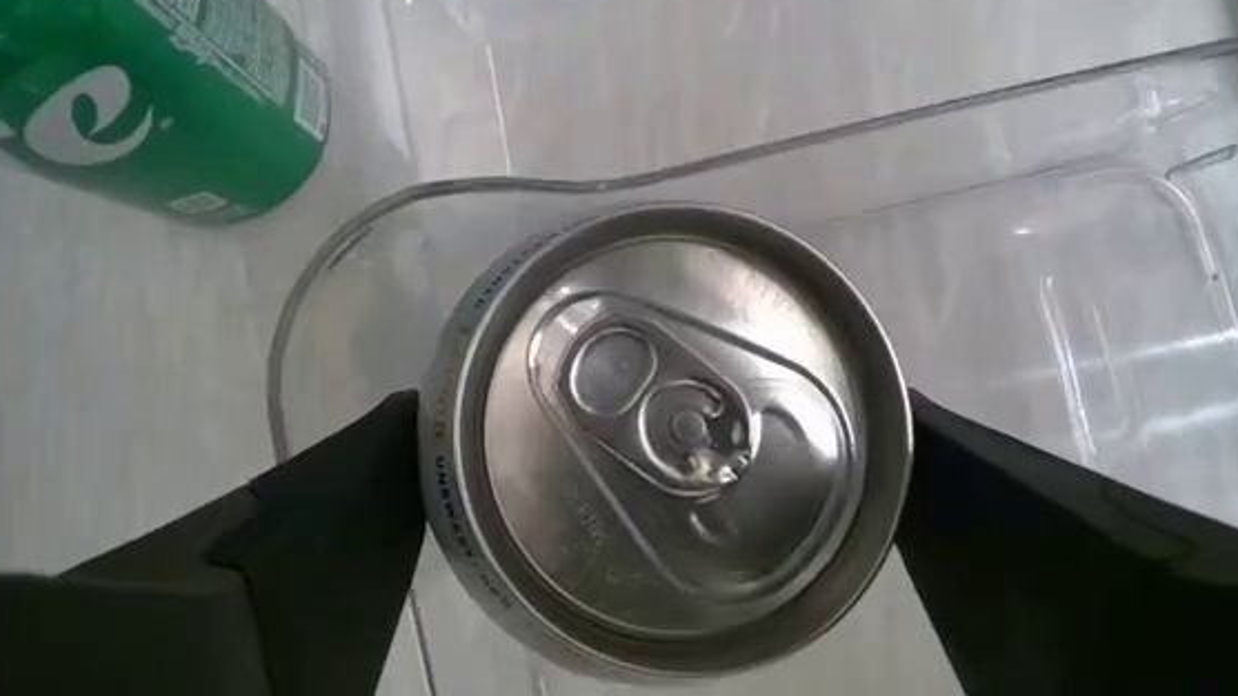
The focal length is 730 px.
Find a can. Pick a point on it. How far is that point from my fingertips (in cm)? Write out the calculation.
Where the fingertips would meet: at (664, 422), depth ≈ 10.9 cm
Can: at (670, 430), depth ≈ 8.9 cm
Forward = object depth − fingertip depth = 8.9 − 10.9 = -2.0 cm
Right of the fingertips ≈ -0.1 cm
Down from the fingertips ≈ -0.2 cm
Distance = √(forward² + right² + down²) = √((-2.0)² + (-0.1)² + (-0.2)²) = 2.0 cm
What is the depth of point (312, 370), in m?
0.21
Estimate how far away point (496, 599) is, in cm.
8.5
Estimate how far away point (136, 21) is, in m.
0.12
